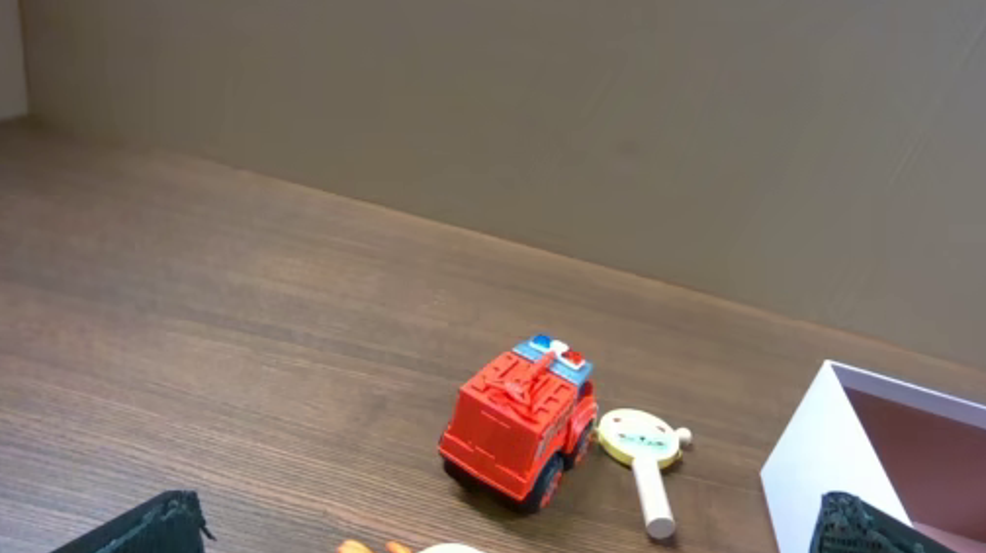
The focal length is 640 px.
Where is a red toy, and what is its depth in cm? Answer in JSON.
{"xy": [525, 411], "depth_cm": 29.8}
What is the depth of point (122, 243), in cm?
46.5
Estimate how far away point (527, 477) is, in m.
0.306
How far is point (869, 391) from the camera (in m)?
0.357
